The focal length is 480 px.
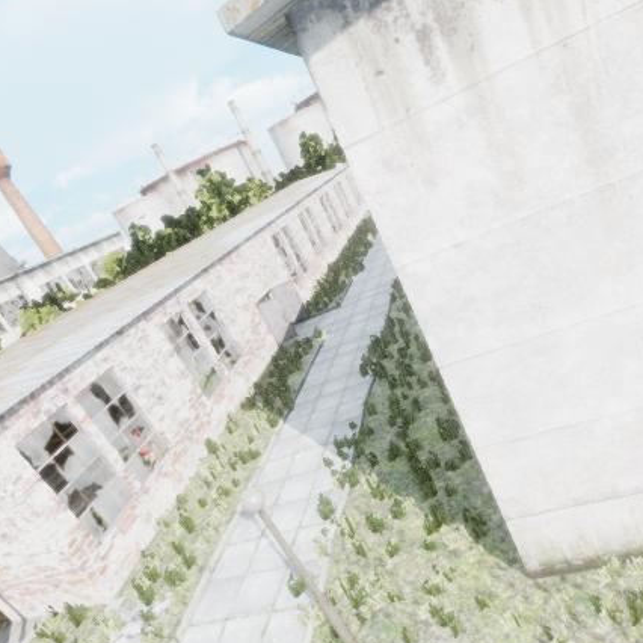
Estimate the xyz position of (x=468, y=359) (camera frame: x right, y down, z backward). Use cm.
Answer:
(180, 48, -572)

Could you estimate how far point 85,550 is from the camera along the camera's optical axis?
11499 millimetres

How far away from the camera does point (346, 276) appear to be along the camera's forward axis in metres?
29.3

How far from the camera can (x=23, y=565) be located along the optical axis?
11584 mm

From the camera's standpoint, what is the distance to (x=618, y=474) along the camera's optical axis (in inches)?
232

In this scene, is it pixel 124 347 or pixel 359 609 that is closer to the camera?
pixel 359 609

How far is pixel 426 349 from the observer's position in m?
14.9

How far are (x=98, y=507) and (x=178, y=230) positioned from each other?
140 feet

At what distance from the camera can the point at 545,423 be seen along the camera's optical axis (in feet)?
19.1

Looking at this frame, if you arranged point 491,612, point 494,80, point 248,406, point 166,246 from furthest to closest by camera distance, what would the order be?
point 166,246 > point 248,406 > point 491,612 > point 494,80

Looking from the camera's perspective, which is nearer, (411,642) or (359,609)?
(411,642)

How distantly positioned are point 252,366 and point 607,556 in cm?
1624

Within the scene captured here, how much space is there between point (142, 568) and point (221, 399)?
6.85 m

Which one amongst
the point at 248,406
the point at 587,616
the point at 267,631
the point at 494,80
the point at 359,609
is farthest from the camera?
the point at 248,406

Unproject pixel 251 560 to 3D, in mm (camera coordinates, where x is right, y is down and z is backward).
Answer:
(-1512, 5276, -10449)

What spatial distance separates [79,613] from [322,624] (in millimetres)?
6687

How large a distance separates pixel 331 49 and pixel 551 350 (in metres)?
3.97

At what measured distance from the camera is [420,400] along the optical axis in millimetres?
13052

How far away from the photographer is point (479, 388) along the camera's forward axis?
230 inches

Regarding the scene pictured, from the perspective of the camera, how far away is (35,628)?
36.9 feet

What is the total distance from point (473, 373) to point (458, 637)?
411 centimetres

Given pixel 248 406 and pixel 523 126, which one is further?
pixel 248 406

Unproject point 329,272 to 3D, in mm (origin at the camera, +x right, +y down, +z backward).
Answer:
(678, -3227, -33173)
